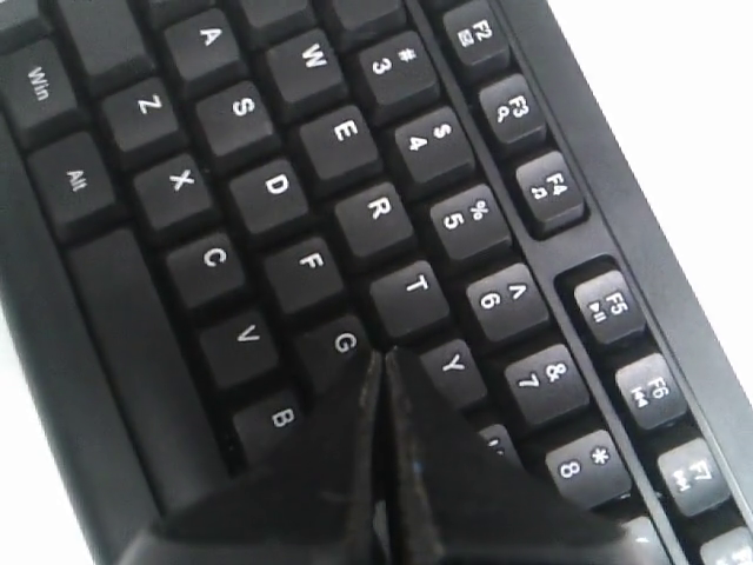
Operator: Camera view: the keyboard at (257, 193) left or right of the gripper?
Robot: left
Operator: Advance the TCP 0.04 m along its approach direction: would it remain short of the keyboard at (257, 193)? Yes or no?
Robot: no
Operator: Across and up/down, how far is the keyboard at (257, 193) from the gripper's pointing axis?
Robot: left by 0.028 m, then up by 0.042 m
